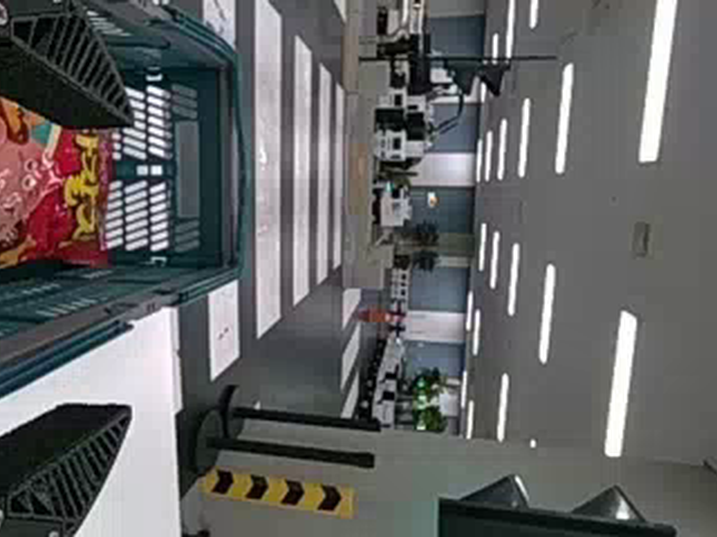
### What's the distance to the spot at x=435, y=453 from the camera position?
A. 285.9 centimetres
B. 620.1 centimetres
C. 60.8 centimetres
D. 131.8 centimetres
A.

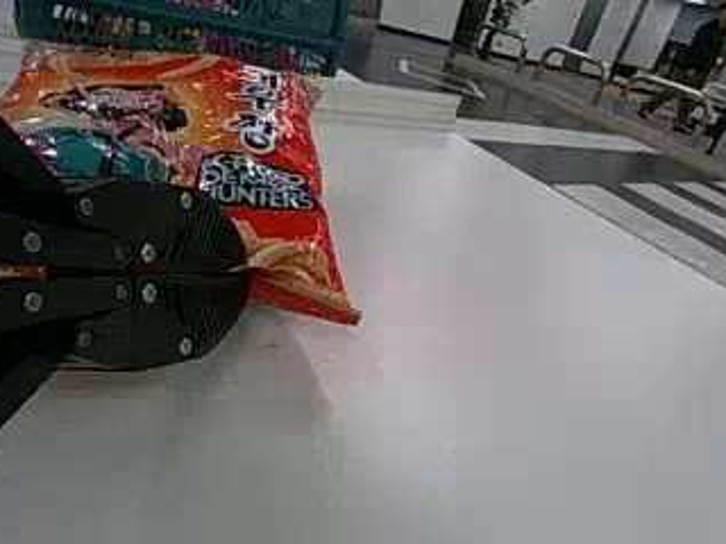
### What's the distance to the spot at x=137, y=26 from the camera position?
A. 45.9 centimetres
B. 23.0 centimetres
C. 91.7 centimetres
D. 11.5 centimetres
A.

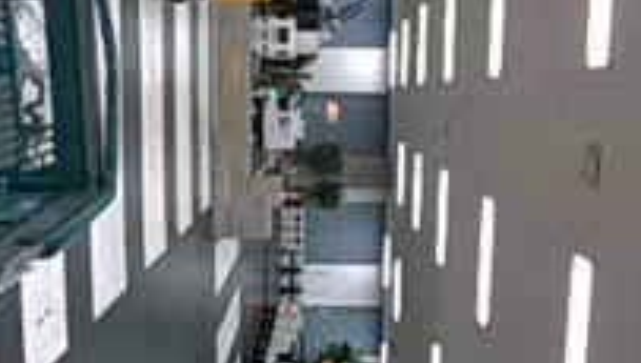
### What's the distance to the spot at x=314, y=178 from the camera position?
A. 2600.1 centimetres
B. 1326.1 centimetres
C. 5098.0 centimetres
B.

